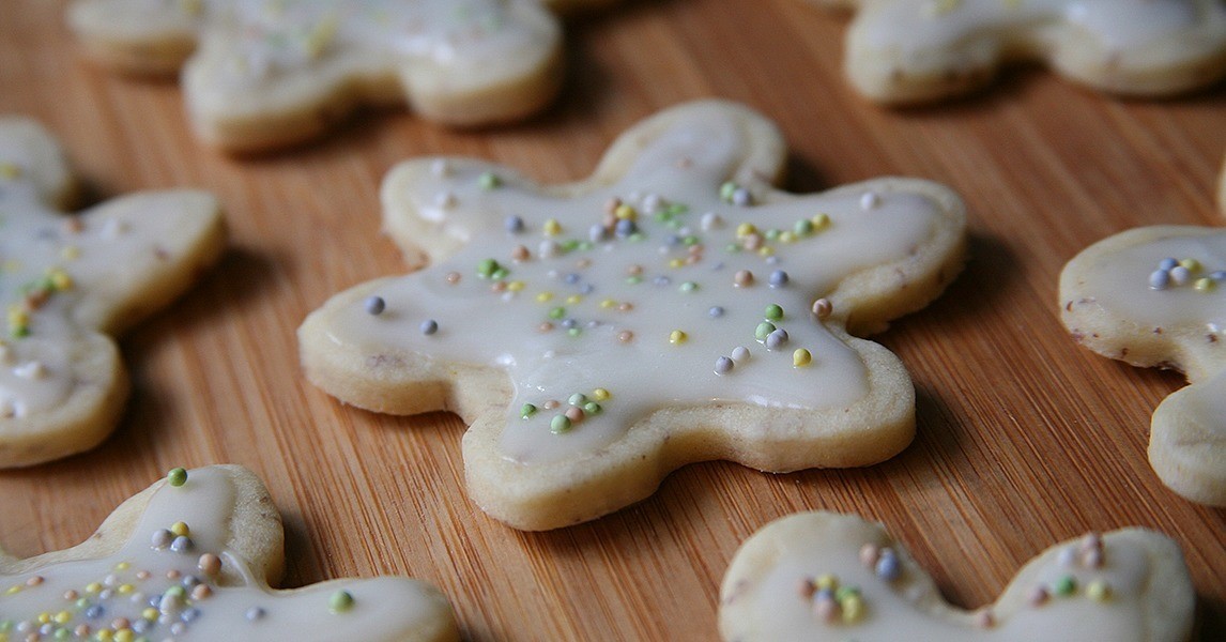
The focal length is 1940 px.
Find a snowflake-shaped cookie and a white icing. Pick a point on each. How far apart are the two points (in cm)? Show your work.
Snowflake-shaped cookie: at (643, 318), depth ≈ 19.4 cm
White icing: at (648, 301), depth ≈ 19.5 cm
Gap across the image ≈ 0.2 cm
Depth gap = 19.5 − 19.4 = 0.1 cm
Distance = √(gap across the image² + depth gap²) = √(0.2² + 0.1²) = 0.2 cm
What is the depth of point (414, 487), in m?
0.194
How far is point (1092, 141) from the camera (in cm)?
21.8
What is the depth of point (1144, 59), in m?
0.217
